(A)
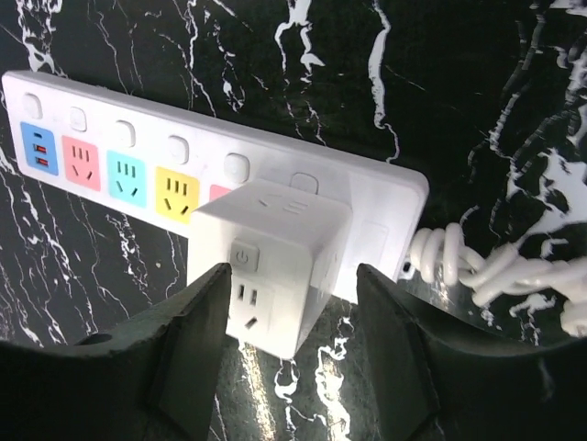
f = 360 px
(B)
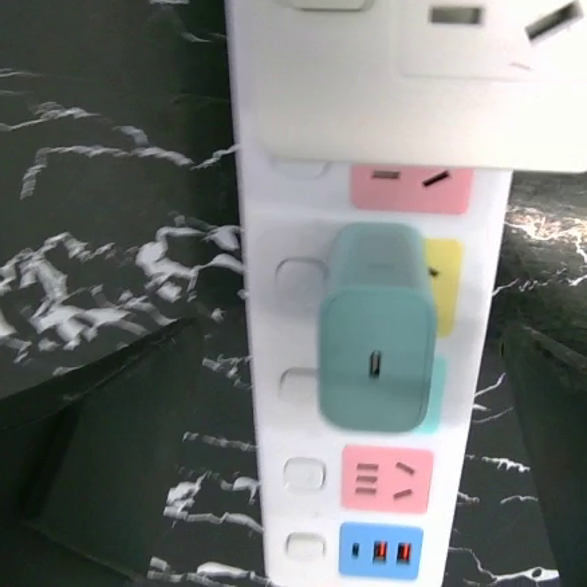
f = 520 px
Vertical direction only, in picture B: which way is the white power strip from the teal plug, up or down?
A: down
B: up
A
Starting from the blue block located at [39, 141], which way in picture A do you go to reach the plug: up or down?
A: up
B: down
B
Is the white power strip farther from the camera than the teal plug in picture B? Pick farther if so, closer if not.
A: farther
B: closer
A
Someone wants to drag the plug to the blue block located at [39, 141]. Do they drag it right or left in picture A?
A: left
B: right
A
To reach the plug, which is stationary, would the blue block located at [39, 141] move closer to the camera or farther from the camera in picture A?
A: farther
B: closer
B
